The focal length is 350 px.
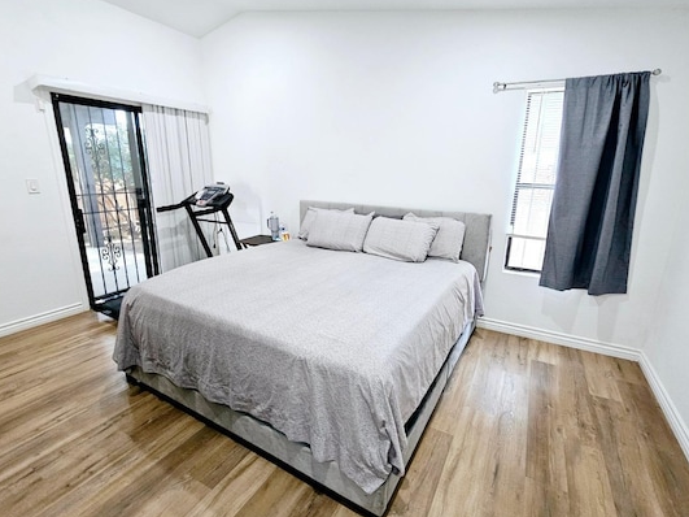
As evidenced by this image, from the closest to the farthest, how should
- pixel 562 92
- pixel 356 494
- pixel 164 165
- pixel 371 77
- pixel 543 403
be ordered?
pixel 356 494
pixel 543 403
pixel 562 92
pixel 371 77
pixel 164 165

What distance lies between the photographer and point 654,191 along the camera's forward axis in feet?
8.07

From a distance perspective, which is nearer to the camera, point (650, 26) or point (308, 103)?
point (650, 26)

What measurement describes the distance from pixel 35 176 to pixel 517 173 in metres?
4.00

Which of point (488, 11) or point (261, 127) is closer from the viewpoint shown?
point (488, 11)

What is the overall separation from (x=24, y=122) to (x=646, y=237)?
4894mm

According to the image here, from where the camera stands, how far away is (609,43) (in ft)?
7.93

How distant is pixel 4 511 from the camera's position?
4.92 feet

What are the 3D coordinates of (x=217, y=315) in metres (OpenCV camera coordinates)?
(-0.64, 0.29, 1.78)

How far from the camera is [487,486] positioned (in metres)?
1.62

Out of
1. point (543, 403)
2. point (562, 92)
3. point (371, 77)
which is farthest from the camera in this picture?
point (371, 77)

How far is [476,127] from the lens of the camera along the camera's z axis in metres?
2.91

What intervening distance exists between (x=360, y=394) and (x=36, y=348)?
283 cm

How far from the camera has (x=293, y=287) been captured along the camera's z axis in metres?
2.16

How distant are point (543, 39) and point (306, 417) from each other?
9.92 ft

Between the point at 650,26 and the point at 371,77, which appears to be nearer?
the point at 650,26

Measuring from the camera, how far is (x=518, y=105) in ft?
9.00

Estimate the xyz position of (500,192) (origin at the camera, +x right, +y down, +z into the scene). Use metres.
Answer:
(1.30, -0.55, 2.92)

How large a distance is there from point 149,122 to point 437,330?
11.8 feet

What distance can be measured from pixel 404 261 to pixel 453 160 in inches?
40.2

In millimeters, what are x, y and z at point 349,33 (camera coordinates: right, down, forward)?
(51, -2087, 3278)

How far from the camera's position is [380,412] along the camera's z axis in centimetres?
132

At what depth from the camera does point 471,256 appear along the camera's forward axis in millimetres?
2999
